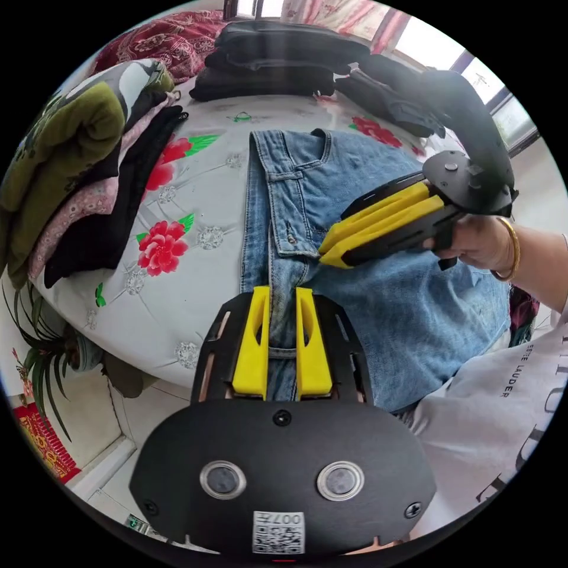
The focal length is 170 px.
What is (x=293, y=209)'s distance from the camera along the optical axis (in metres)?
0.197

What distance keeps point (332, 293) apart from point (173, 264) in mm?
202

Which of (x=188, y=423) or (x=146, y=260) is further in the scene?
(x=146, y=260)

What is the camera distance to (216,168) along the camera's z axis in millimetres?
211

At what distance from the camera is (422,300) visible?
0.195 m

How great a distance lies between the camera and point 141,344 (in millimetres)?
162

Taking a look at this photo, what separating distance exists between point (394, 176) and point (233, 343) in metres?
0.375

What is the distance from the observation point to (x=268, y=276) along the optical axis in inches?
7.24

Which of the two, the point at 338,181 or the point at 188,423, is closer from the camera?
the point at 188,423

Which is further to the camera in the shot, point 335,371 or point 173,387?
point 173,387

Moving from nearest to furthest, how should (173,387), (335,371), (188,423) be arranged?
1. (188,423)
2. (335,371)
3. (173,387)

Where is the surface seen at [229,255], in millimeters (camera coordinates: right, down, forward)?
(-69, -40, 195)

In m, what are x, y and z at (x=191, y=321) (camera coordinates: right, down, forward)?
(-0.110, 0.039, 0.174)

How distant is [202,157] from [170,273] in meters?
0.209

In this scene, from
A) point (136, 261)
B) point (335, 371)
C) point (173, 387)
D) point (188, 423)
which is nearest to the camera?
point (188, 423)

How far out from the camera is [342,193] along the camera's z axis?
213 mm

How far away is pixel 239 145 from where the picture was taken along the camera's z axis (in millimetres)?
222

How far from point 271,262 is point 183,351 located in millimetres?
149

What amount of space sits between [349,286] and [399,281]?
0.255ft

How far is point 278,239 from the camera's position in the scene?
0.185 meters

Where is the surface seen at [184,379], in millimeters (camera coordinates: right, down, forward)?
(-130, 117, 171)

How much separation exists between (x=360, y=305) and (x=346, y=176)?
196 mm

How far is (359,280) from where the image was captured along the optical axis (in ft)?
0.633
